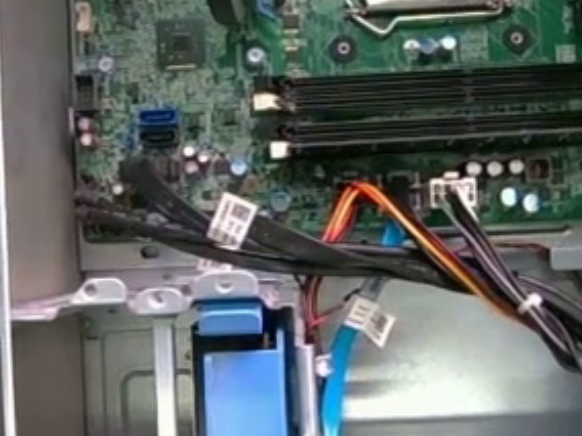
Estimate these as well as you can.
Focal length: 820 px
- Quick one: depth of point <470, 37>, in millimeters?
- ~358 mm
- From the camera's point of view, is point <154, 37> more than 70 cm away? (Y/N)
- N
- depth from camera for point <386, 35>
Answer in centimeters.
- ~35.7 cm
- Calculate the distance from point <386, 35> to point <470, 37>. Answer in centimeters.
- ~3.7 cm
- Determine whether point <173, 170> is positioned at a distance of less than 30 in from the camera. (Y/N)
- Y
